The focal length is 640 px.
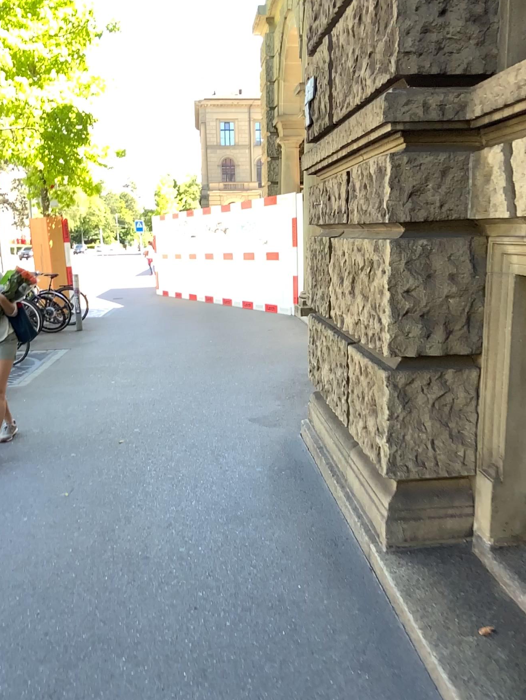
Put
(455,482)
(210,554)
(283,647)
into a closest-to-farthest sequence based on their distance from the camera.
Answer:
(283,647), (455,482), (210,554)

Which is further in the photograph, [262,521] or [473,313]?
[262,521]

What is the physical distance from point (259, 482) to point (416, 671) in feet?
5.74

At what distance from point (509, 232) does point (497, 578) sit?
4.03 feet

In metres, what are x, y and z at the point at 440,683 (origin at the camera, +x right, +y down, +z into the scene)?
(0.52, 0.98, 1.87)

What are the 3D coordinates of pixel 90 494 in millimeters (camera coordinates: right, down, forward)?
(-972, 813, 3612)

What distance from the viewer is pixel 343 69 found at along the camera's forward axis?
115 inches

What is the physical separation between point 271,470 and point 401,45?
243 centimetres

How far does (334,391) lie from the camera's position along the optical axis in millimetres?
3554

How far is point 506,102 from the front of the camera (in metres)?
2.02

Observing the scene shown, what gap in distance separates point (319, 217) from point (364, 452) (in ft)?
4.83

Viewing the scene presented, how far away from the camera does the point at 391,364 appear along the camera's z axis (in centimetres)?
249

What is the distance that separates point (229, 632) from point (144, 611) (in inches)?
14.5

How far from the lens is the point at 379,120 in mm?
2414

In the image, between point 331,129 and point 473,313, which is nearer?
point 473,313

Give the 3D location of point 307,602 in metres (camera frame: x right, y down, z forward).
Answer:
(0.17, 0.96, 2.44)

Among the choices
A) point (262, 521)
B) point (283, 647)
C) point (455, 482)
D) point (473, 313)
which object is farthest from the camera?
point (262, 521)

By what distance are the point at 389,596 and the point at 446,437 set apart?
2.17 feet

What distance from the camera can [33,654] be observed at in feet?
7.30

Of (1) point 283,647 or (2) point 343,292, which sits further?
(2) point 343,292

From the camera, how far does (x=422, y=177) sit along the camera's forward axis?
7.80ft

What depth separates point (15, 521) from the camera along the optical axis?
3.32m

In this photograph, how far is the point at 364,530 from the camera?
9.42 feet
